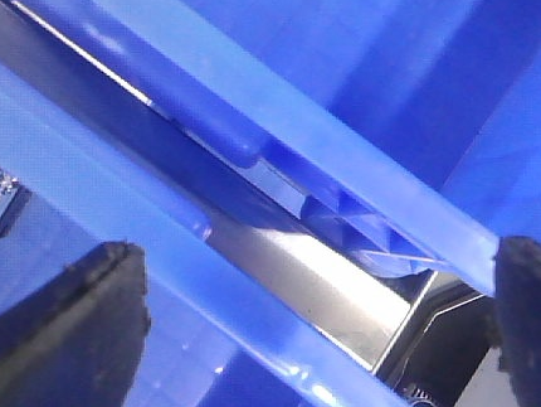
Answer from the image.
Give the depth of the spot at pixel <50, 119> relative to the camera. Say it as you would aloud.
seventeen centimetres
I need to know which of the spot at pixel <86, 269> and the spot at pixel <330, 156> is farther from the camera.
the spot at pixel <330, 156>
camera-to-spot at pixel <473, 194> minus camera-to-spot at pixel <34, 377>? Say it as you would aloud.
twenty-one centimetres
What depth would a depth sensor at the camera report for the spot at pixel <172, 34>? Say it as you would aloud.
seventeen centimetres
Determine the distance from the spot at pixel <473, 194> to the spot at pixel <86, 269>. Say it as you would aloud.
twenty-three centimetres
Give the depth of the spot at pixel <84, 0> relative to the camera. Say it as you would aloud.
seventeen centimetres
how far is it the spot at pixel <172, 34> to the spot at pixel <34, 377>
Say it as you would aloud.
eleven centimetres
